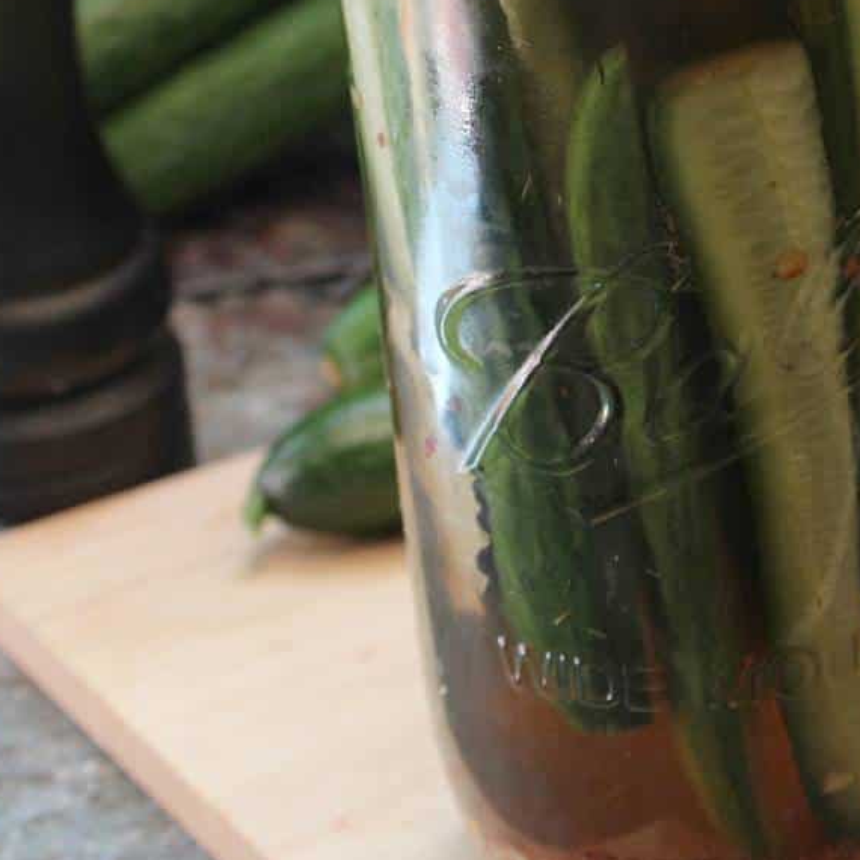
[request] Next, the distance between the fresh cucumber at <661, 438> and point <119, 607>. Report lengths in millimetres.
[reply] 183 mm
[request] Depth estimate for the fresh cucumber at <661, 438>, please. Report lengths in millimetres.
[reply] 557 mm
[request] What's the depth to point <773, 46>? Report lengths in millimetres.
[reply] 537 mm
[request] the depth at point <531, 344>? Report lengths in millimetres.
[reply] 555 mm
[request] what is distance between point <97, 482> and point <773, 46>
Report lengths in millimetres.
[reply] 255 mm
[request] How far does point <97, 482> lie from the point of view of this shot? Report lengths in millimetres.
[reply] 750 mm
